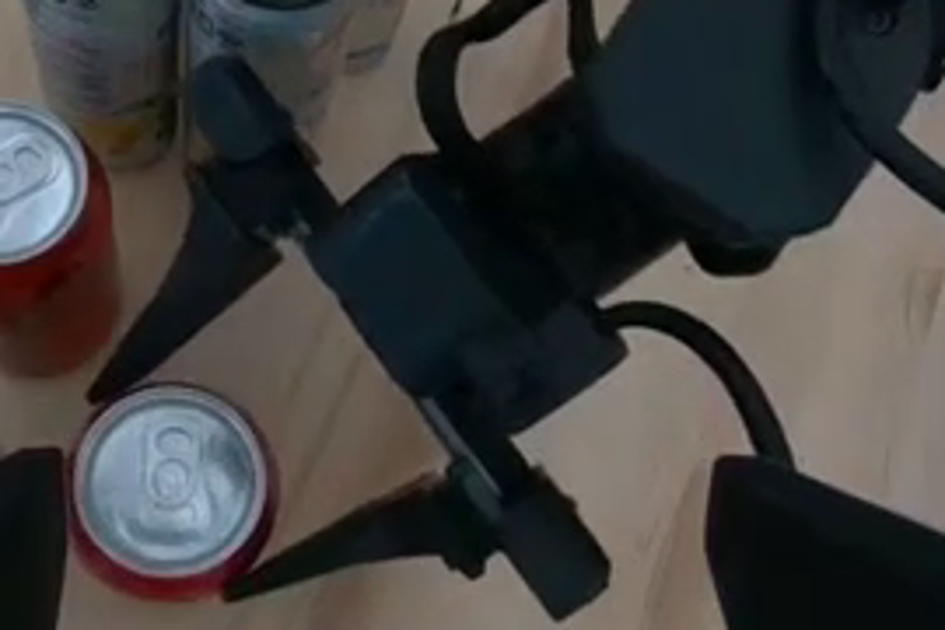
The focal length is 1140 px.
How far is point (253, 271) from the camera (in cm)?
34.2
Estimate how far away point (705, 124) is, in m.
0.231
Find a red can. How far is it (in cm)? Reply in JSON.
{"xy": [169, 491], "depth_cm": 32.5}
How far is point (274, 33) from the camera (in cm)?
35.0
